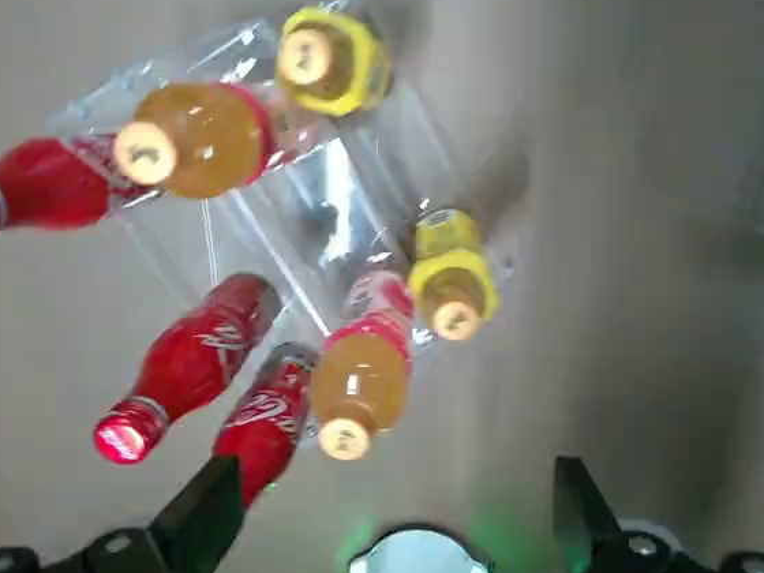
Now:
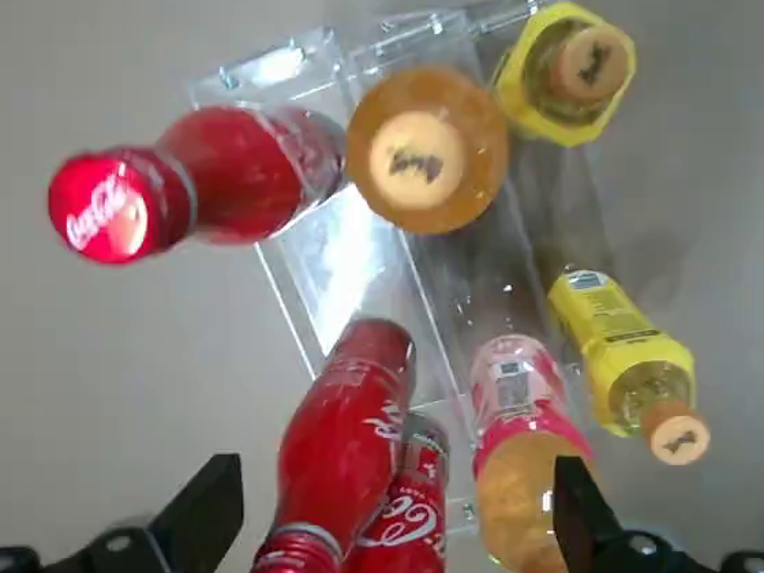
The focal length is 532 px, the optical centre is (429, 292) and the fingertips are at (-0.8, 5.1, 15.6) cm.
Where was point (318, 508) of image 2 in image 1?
[153, 388]
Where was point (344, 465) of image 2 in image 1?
[177, 364]
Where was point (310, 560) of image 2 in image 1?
[139, 415]
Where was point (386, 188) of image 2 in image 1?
[132, 173]
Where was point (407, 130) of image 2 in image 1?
[133, 134]
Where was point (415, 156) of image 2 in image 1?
[141, 149]
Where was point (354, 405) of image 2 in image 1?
[191, 328]
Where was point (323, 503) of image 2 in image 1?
[157, 386]
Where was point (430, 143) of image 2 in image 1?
[147, 140]
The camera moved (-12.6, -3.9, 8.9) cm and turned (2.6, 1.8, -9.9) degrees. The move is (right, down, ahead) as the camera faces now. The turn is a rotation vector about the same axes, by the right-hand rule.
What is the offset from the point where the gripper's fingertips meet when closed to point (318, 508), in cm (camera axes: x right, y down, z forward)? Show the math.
Match in image 1: (153, 388)
Lens distortion: small
Corrected for the turn = (153, 388) rotated by (-2.6, -1.8, 9.9) degrees = (114, 363)
Disparity in x = 114 − 318 = -204 px
Pixels from centre = 114 − 429 = -315 px
Depth = (focal length × move right − pixels from centre × move ahead) ÷ disparity = (532 × (-12.6) − (-315) × 8.9) ÷ (-204) = (-6703.2 − (-2803.5)) ÷ (-204) = -3899.7 ÷ (-204) = 19.1 cm
Right of the camera = (x − centre x) × depth ÷ focal length = (318 − 429) × 19.1 ÷ 532 = -4.0 cm
Down from the camera = (y − centre y) × depth ÷ focal length = (508 − 292) × 19.1 ÷ 532 = 7.8 cm
Offset = (right, down, depth) − fingertips = (-4.0, 7.8, 19.1) − (-0.8, 5.1, 15.6) = (-3.2, 2.7, 3.5) cm
Is that point where the fingertips would close? no
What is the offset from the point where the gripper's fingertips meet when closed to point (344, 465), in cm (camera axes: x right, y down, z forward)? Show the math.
Match in image 1: (177, 364)
Lens distortion: small
Corrected for the turn = (177, 364) rotated by (-2.6, -1.8, 9.9) degrees = (144, 343)
Disparity in x = 144 − 344 = -200 px
Pixels from centre = 144 − 429 = -285 px
Depth = (focal length × move right − pixels from centre × move ahead) ÷ disparity = (532 × (-12.6) − (-285) × 8.9) ÷ (-200) = (-6703.2 − (-2536.5)) ÷ (-200) = -4166.7 ÷ (-200) = 20.8 cm
Right of the camera = (x − centre x) × depth ÷ focal length = (344 − 429) × 20.8 ÷ 532 = -3.3 cm
Down from the camera = (y − centre y) × depth ÷ focal length = (465 − 292) × 20.8 ÷ 532 = 6.8 cm
Offset = (right, down, depth) − fingertips = (-3.3, 6.8, 20.8) − (-0.8, 5.1, 15.6) = (-2.5, 1.7, 5.2) cm
Is that point where the fingertips would close? no
